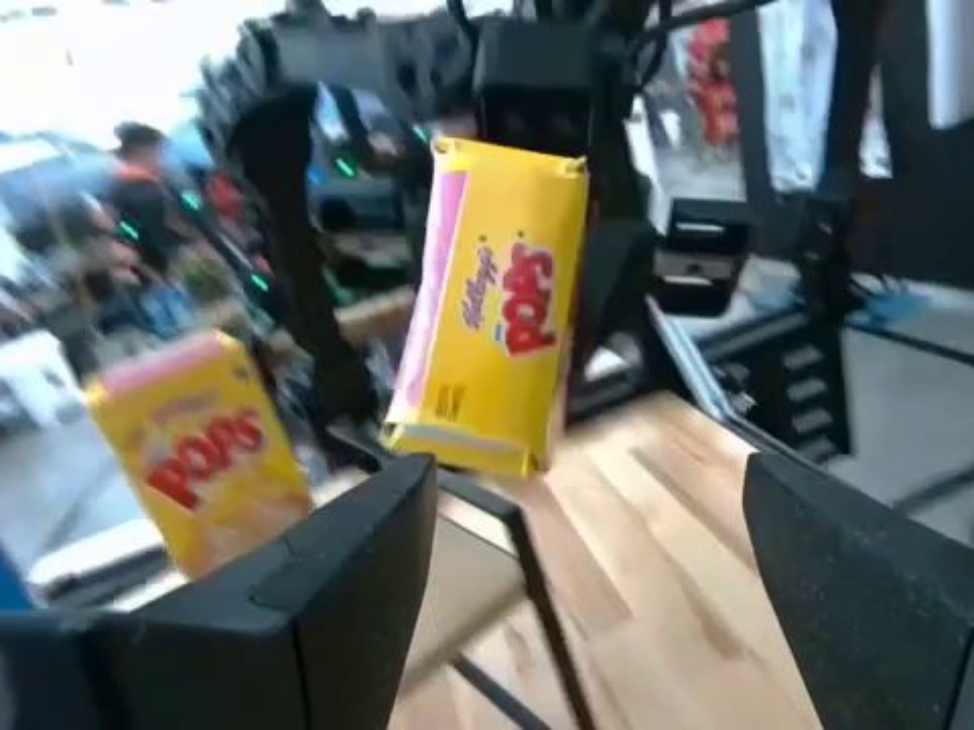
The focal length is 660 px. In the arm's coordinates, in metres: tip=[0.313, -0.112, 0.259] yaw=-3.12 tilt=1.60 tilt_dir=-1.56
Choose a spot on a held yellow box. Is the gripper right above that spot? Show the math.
Held yellow box: pixel (488, 305)
Spot straight below the gripper: below the image
Offset right in the image ≈ -0.016 m
Offset up in the image ≈ 0.053 m
Image right, in the arm's axes = (cos(yaw), sin(yaw)) = (cos(-3.12), sin(-3.12)) = (-1.000, -0.022)
Image up, in the arm's axes = (-sin(yaw), cos(yaw)) = (0.022, -1.000)
Move = offset right × image right + offset up × image up = -0.016 × (-1.000, -0.022) + 0.053 × (0.022, -1.000) = (0.017, -0.053) m
New position = tip + move = (0.313, -0.112) + (0.017, -0.053) = (0.330, -0.165) m
Length of the move = √(0.017² + (-0.053)²) = 0.056 m
Lined up (within 0.02 m)? 0.056 ≥ 0.02, so no
